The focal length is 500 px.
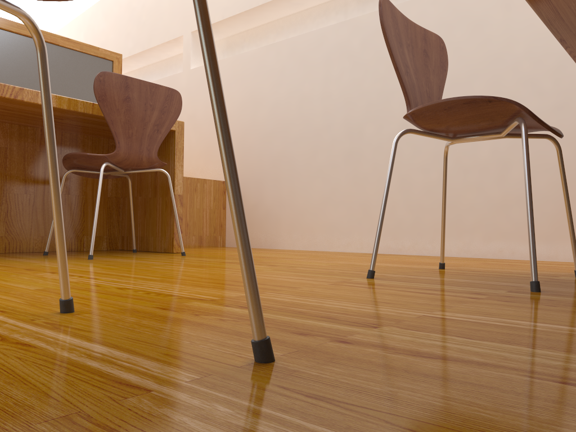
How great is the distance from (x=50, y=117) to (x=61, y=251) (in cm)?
17

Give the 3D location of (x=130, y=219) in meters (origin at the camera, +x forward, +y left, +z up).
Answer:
(2.48, 0.78, -0.02)

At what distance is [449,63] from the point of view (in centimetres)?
223

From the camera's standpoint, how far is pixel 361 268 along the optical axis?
58.1 inches

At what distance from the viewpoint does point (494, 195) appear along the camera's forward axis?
2.09 meters

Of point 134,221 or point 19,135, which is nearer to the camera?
point 19,135

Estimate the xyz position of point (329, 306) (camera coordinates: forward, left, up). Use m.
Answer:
(0.73, -0.06, -0.13)

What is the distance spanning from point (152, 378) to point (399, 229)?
210 cm

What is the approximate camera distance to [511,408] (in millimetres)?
320

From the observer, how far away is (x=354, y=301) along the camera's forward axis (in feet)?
2.61

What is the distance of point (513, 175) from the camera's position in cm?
205

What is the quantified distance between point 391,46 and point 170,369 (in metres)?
1.03

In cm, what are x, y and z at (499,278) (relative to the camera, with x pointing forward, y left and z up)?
(120, -51, -15)

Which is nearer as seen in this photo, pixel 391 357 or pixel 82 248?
pixel 391 357

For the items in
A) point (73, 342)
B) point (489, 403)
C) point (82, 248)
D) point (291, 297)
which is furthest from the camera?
point (82, 248)

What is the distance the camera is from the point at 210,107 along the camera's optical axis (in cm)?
328

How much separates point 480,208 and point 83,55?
200 centimetres

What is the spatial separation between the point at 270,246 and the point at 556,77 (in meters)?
1.66

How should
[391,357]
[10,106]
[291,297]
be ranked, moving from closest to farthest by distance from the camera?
[391,357] → [291,297] → [10,106]

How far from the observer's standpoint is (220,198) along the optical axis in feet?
10.2

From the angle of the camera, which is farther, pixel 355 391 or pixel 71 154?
pixel 71 154

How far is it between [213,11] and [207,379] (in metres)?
3.30

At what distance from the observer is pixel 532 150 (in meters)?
2.00
